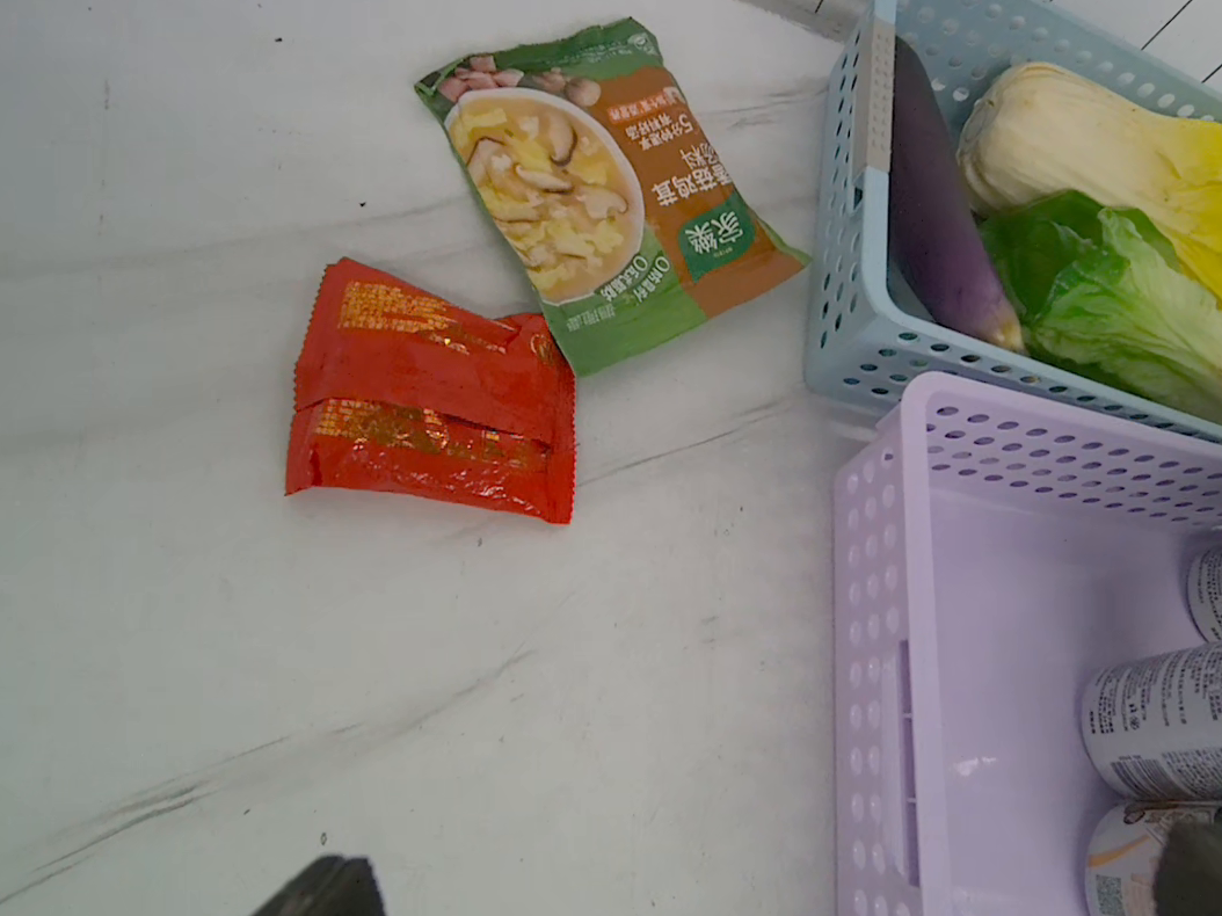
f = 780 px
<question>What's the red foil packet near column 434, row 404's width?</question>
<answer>The red foil packet near column 434, row 404: about 68 mm.</answer>
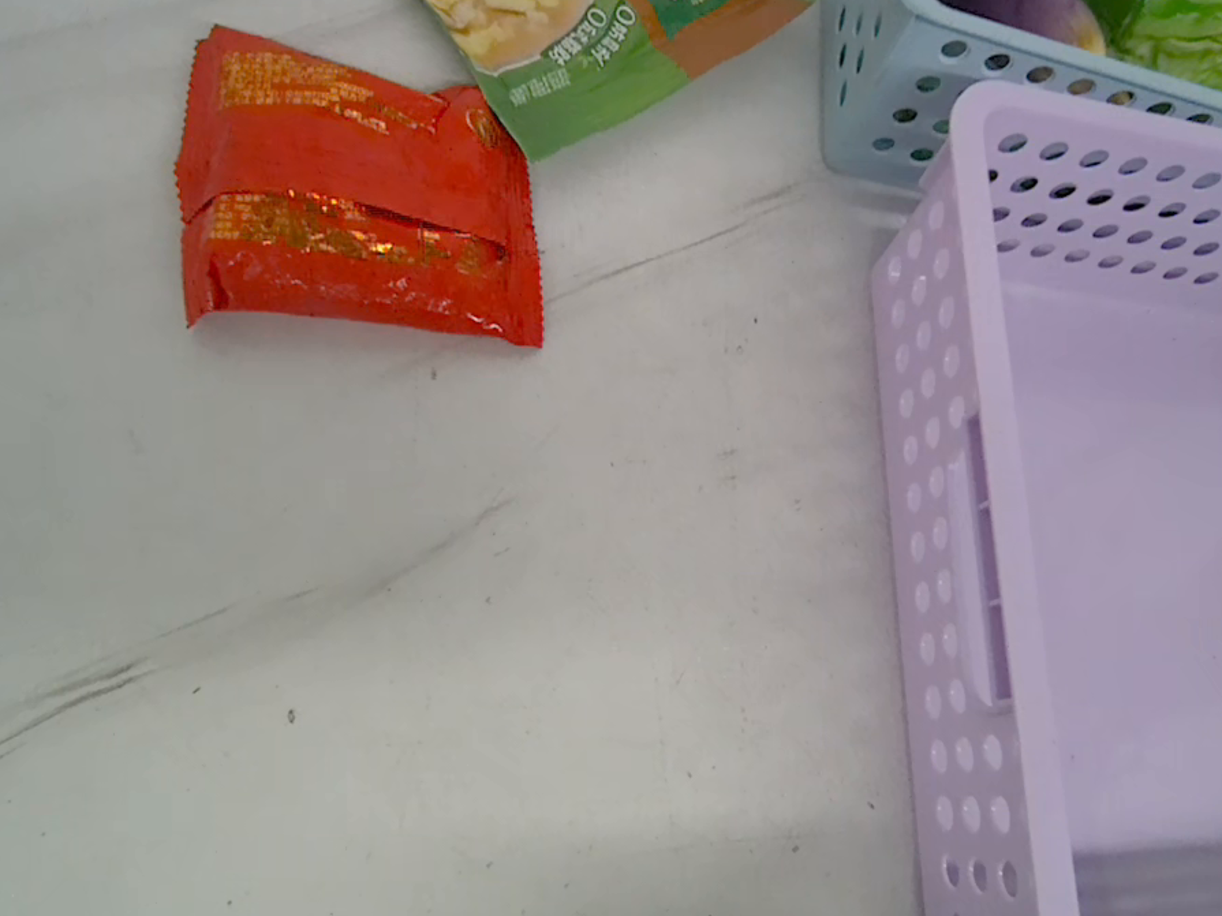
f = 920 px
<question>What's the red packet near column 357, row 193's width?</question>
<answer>The red packet near column 357, row 193: about 70 mm.</answer>
